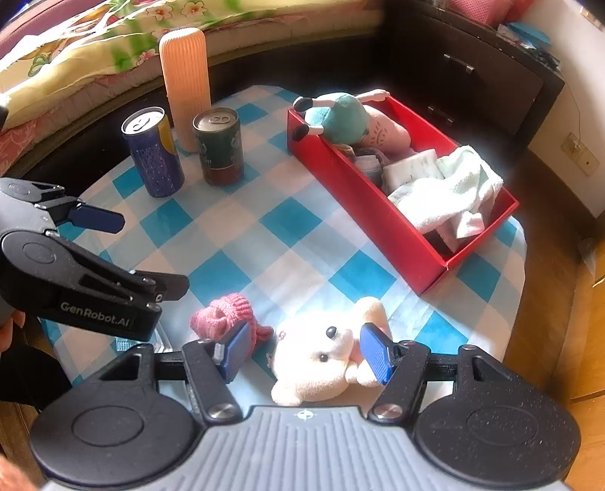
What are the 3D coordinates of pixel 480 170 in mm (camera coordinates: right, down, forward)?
(226, -119, 296)

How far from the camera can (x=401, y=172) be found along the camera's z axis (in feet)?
1.059

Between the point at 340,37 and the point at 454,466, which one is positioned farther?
the point at 340,37

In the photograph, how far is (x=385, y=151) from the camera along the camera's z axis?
374 mm

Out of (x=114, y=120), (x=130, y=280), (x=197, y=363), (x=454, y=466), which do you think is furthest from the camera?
(x=114, y=120)

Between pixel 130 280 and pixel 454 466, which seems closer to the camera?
pixel 454 466

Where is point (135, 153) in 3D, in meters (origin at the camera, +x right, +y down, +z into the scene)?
(-0.191, -0.124, 0.260)

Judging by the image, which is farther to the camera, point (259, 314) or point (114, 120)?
point (114, 120)

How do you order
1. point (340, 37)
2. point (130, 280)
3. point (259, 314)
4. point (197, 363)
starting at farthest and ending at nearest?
point (340, 37) > point (259, 314) > point (130, 280) > point (197, 363)

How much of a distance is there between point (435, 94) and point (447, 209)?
0.633m

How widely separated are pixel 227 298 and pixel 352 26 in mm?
801

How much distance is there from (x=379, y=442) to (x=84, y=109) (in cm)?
55.5

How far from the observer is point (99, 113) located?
351 millimetres

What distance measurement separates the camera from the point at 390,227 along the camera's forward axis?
0.283m

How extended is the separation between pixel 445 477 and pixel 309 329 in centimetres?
18.3

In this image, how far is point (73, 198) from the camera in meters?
0.160

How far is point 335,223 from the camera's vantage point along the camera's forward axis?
1.106 ft

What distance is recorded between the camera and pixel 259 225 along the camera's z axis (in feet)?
1.079

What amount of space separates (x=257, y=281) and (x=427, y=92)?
78.2 centimetres

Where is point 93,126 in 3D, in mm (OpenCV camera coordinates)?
(-374, -243, 353)

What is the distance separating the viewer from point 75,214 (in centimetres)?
15.8

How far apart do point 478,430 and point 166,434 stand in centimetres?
6.5

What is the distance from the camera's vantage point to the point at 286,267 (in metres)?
0.305
